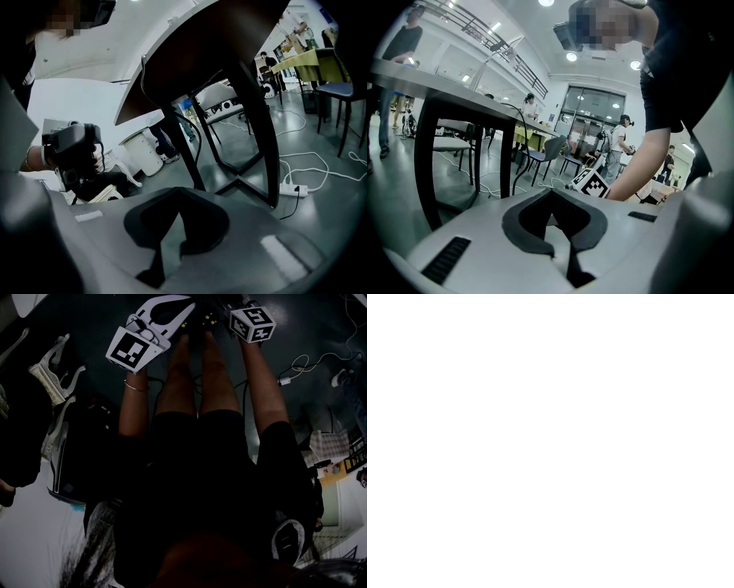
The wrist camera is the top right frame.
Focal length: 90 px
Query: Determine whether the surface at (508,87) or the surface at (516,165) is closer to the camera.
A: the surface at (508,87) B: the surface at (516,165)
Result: B
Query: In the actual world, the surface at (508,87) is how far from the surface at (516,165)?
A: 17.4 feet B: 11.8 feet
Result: B
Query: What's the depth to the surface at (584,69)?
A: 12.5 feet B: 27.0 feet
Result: A
